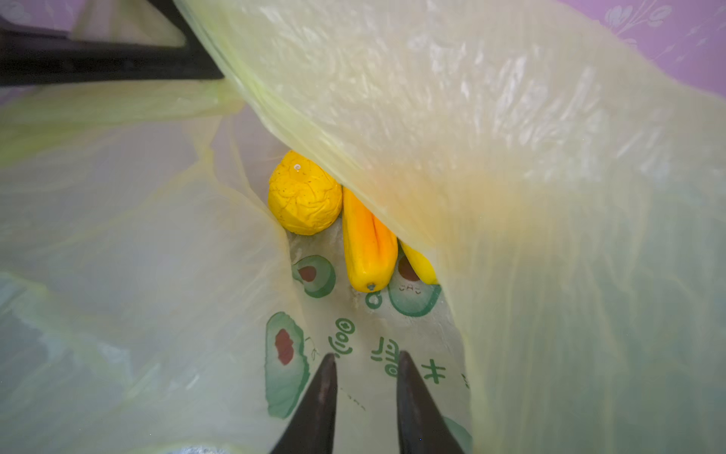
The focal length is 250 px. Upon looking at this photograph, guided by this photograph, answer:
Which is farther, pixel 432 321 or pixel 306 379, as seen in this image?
pixel 432 321

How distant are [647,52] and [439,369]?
1.566 ft

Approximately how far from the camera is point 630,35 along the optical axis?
1.136ft

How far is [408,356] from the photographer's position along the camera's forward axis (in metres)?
0.08

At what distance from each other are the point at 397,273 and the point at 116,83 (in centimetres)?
21.3

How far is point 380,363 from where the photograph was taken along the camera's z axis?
0.664ft

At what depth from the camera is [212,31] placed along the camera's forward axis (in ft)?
0.27

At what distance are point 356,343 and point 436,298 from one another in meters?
0.08

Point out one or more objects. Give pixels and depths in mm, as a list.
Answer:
- yellow lemon (305, 193): 210 mm

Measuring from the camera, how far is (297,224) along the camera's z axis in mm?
215

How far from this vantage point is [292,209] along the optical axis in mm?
209

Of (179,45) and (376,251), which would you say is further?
(376,251)

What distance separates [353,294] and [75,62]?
20.0cm

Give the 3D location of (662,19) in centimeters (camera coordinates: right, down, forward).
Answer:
(37.5, -23.8, 32.0)

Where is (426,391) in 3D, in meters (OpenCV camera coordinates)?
(0.018, 0.046, 0.073)

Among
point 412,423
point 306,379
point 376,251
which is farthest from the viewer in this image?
point 376,251

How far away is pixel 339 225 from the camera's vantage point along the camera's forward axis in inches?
10.22

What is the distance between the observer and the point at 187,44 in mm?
89
